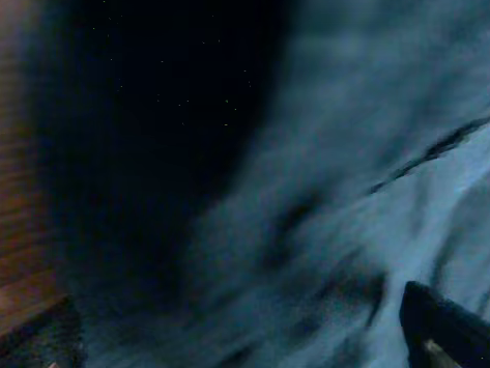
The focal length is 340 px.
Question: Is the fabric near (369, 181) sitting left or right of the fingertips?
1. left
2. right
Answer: 2

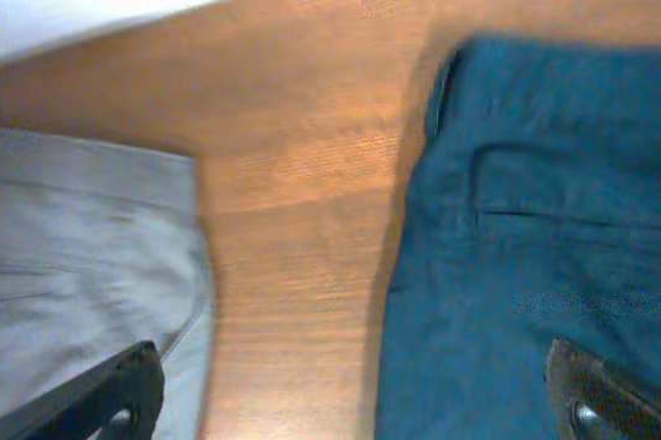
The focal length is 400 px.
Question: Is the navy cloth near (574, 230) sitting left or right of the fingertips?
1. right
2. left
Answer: 1

